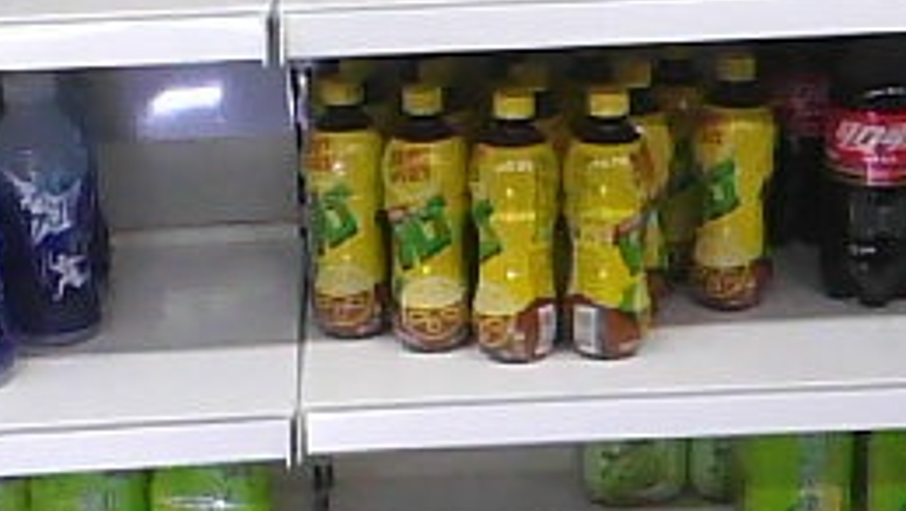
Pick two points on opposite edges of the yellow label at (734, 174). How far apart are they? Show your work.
Actual span: about 10.8 cm
Edge pixels: (734, 110), (734, 267)
Span in pixels = 267 - 110 = 157 px
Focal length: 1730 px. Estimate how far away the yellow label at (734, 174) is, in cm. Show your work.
Distance = focal length * actual span / span in pixels = 1730 * 10.8 / 157 = 119.0 cm
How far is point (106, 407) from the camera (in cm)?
110.2
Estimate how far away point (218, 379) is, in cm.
113.2
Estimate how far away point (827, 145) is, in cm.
117.3
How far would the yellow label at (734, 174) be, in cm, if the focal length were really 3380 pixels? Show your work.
Distance = focal length * actual span / span in pixels = 3380 * 10.8 / 157 = 232.5 cm
